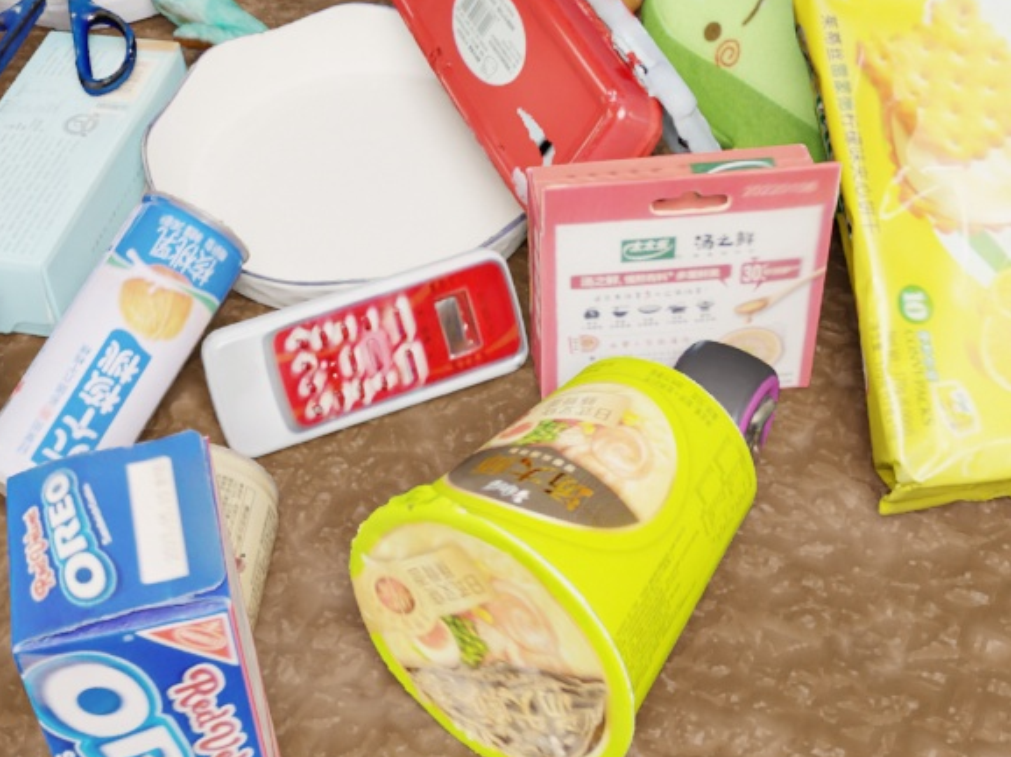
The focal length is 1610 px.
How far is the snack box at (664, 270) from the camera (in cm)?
64.7
